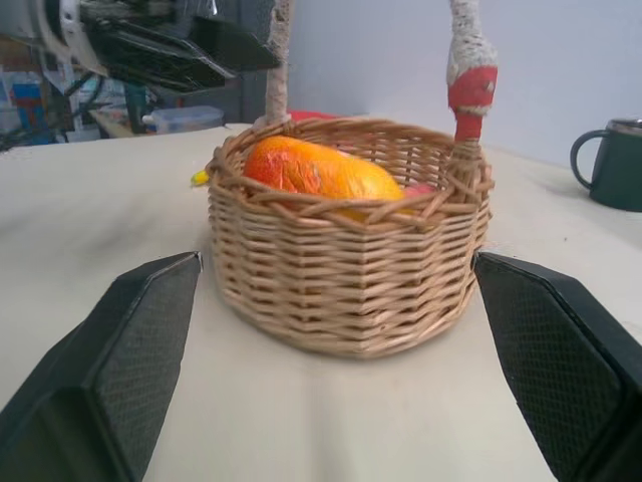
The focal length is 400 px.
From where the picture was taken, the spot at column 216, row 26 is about 24 centimeters away.
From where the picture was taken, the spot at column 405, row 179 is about 35 centimeters away.
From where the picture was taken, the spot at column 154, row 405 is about 7 centimeters away.
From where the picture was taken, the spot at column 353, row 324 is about 22 centimeters away.
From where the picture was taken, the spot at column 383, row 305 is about 21 centimeters away.
